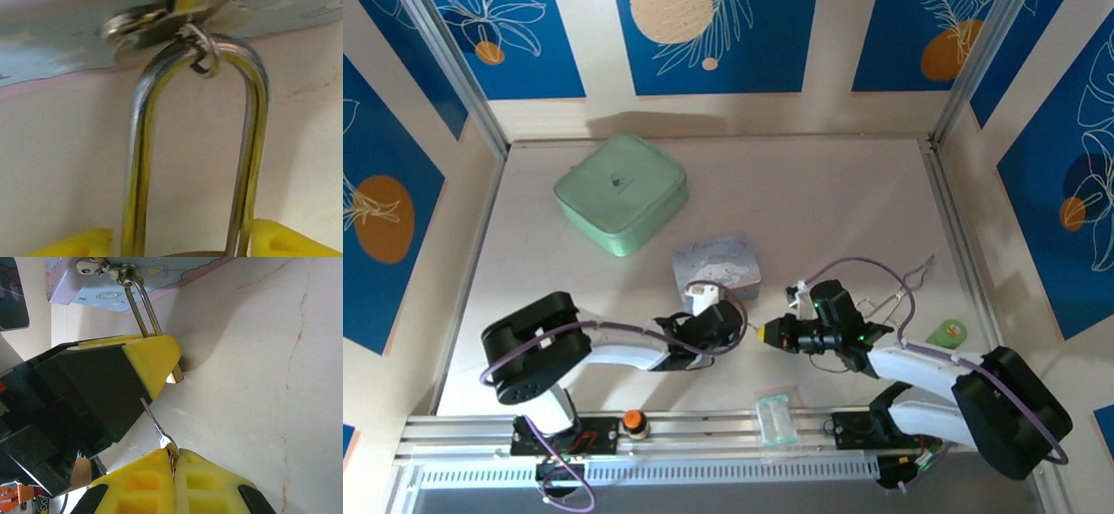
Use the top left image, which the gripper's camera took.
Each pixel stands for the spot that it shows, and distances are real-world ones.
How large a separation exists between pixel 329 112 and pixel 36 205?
8.5cm

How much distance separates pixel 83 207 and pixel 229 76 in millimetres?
50

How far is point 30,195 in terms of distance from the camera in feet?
0.314

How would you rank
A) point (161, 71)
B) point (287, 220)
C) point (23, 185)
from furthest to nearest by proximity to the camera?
point (287, 220) > point (23, 185) > point (161, 71)

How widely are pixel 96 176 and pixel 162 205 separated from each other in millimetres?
18

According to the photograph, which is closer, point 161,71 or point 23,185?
point 161,71

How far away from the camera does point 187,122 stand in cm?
11.1

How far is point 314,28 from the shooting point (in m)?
0.129

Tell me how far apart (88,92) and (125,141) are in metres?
0.014

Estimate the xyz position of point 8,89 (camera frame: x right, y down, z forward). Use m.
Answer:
(-0.035, -0.008, 0.095)

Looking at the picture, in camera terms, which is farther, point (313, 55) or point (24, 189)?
point (313, 55)

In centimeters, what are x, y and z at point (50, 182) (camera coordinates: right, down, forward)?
(-2.6, 1.2, 9.7)

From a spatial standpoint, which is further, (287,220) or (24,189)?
(287,220)

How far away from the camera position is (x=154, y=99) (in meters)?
0.068

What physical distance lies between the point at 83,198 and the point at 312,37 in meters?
0.081

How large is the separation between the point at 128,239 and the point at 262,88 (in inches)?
1.36

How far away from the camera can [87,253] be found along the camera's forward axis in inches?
3.25

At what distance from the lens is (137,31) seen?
64 mm

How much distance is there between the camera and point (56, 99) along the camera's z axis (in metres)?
0.099

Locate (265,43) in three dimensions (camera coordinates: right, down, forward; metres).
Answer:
(0.027, -0.024, 0.123)

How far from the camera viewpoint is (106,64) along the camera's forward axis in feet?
0.316

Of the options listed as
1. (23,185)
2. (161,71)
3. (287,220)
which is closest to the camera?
(161,71)

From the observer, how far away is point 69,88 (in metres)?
0.101
